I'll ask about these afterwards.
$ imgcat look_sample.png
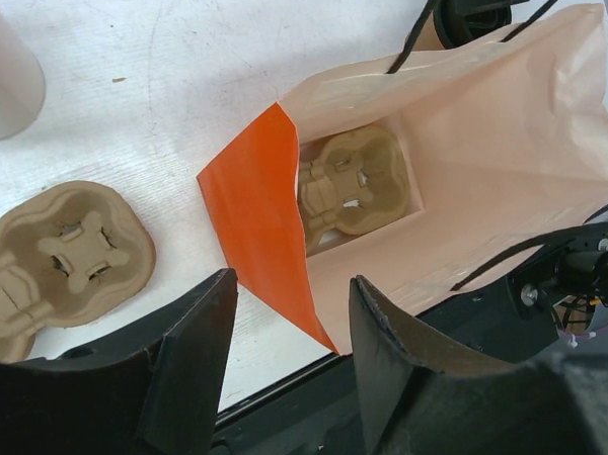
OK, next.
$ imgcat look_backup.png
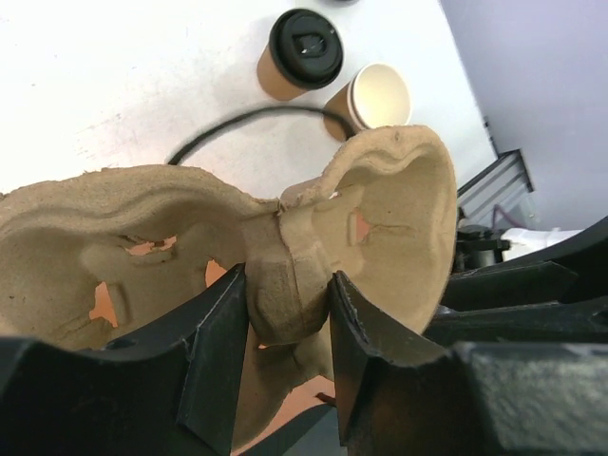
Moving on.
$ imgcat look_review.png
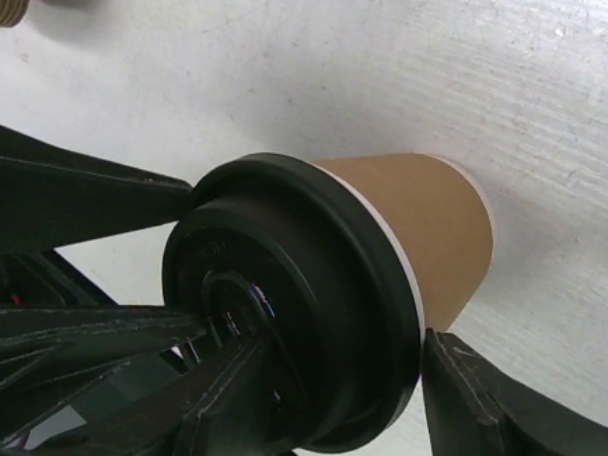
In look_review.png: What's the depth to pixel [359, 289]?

13.1 cm

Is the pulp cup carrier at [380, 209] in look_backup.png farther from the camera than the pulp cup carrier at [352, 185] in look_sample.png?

no

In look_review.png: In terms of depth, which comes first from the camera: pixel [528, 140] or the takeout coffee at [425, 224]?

the takeout coffee at [425, 224]

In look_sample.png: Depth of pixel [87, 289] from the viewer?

34.3 cm

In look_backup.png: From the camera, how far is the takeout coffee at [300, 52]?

39.8 cm

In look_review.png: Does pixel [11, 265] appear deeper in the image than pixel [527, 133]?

yes

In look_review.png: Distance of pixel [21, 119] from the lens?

42.1 cm

